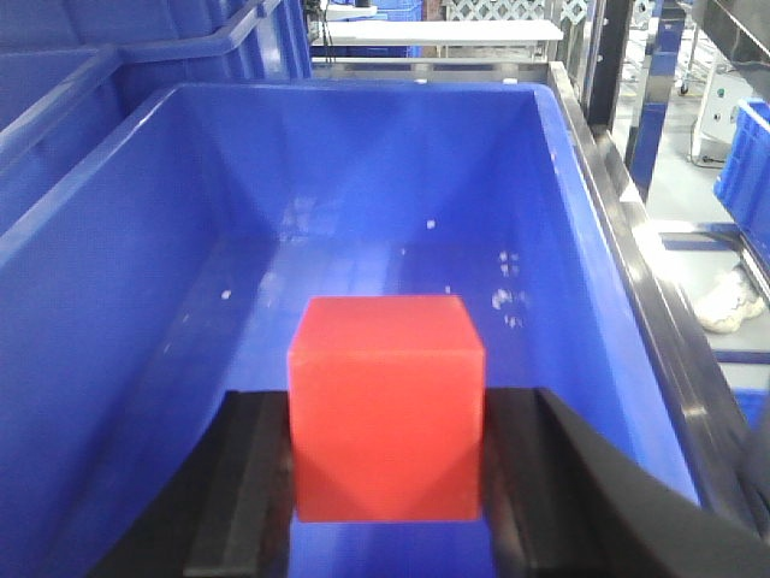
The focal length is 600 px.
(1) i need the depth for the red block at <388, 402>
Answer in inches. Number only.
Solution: 4.1
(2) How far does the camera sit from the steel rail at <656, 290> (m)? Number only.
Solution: 0.523
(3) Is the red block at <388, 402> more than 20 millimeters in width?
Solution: yes
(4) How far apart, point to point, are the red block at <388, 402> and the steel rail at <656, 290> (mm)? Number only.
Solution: 480
